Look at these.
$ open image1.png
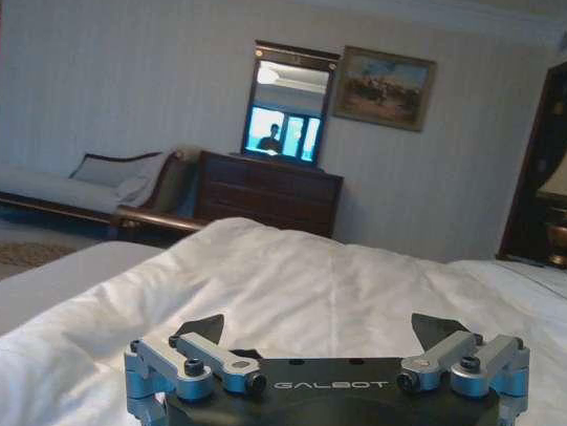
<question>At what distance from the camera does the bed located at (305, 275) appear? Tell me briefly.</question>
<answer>Somewhere near 3.8 ft.</answer>
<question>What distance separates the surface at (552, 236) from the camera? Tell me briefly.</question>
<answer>About 8.0 ft.</answer>
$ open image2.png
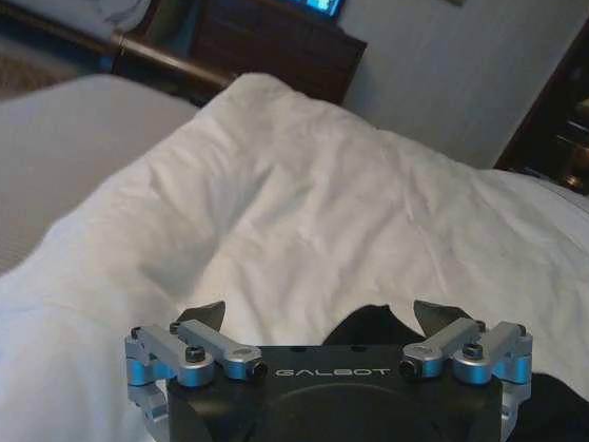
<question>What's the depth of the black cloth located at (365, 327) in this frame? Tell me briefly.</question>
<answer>1.4 ft or so.</answer>
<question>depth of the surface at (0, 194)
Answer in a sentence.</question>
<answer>The surface at (0, 194) sits about 2.3 ft away.</answer>
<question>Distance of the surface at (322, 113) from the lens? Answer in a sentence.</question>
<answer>Its depth is about 4.4 ft.</answer>
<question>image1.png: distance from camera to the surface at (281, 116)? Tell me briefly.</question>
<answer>Maybe 12.2 ft.</answer>
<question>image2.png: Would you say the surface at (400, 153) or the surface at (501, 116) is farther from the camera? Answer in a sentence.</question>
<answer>My answer is the surface at (501, 116).</answer>
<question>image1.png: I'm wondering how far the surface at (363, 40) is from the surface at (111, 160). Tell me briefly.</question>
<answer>~8.1 ft</answer>
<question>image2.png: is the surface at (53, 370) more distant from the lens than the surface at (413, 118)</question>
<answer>no</answer>
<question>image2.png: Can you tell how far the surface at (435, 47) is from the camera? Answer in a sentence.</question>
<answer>The camera is 10.8 ft from the surface at (435, 47).</answer>
